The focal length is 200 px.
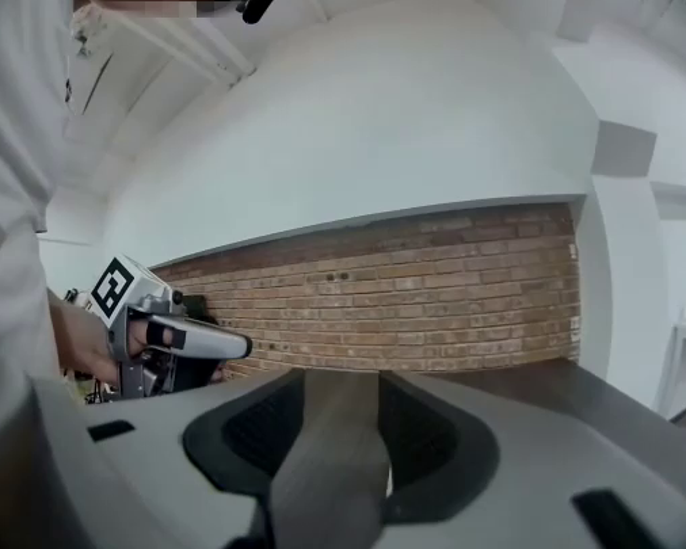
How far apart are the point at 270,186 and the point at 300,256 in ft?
1.258

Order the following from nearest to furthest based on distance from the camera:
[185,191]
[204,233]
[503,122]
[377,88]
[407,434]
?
[407,434] < [503,122] < [377,88] < [204,233] < [185,191]

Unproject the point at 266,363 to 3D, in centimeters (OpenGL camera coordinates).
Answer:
(-43.6, -51.3, -107.6)

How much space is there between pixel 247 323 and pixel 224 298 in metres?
0.253

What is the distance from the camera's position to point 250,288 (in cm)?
112.9

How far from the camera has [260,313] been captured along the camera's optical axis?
3.588 ft

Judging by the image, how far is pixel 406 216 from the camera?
0.778 metres

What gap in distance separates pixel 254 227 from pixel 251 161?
1.285ft

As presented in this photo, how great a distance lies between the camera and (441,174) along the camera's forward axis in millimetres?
665

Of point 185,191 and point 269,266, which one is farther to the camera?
point 185,191

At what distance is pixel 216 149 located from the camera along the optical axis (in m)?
1.119

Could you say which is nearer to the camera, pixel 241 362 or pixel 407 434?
pixel 407 434

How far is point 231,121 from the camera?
1.091 metres

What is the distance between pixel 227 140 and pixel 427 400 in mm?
1586

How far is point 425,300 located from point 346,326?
0.363 m

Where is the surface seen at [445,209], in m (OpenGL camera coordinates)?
(0.391, 0.247, -0.715)

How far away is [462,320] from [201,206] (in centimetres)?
158.2

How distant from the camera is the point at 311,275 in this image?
0.986 metres

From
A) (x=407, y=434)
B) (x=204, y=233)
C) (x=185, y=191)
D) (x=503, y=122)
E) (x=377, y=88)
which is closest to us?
(x=407, y=434)

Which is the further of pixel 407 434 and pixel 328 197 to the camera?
pixel 328 197

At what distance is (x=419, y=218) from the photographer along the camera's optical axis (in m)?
0.817

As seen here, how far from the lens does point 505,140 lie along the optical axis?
1.881 feet

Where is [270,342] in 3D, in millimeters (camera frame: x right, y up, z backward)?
(-401, -377, -1068)
